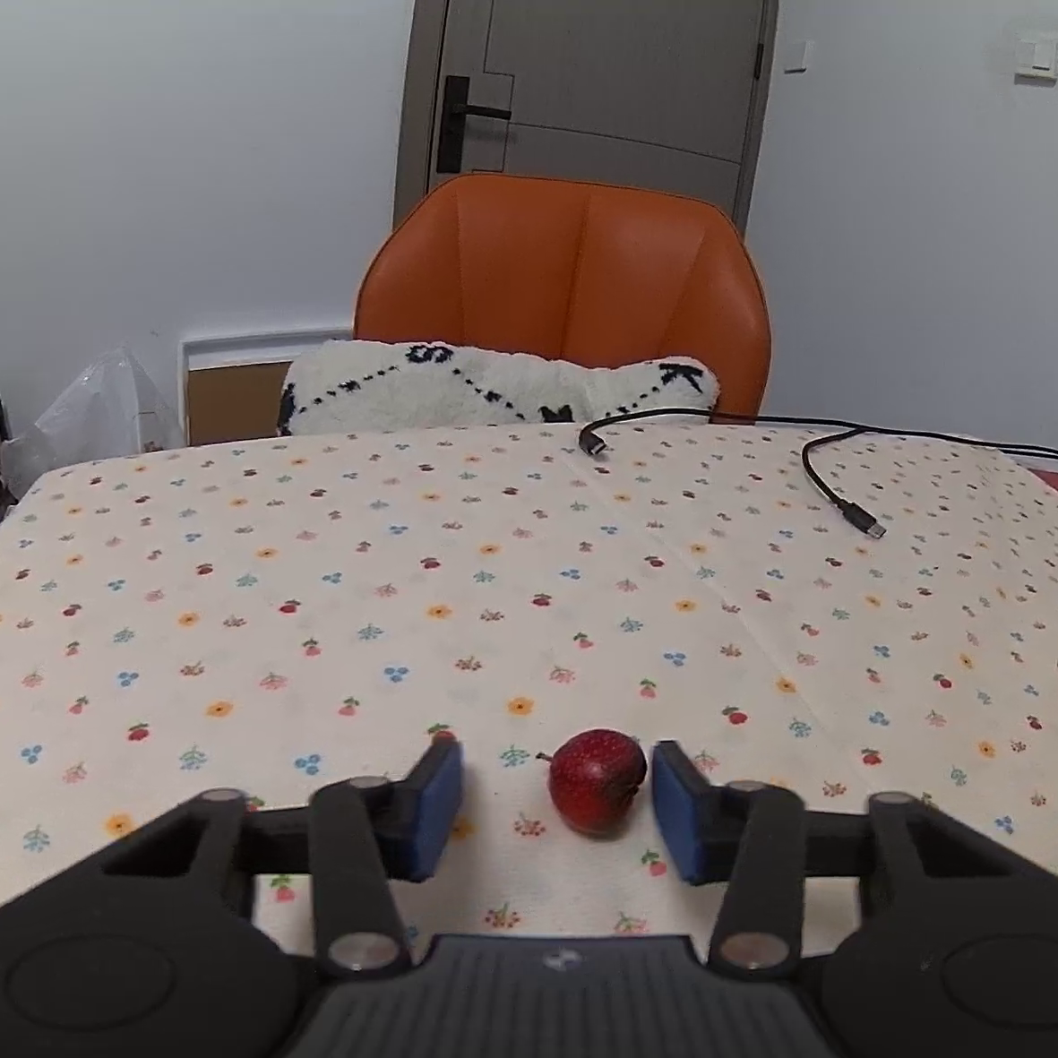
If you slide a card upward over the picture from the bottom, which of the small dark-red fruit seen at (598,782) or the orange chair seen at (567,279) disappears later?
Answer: the orange chair
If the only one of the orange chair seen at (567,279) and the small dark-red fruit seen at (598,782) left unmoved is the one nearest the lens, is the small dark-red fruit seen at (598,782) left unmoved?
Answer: yes
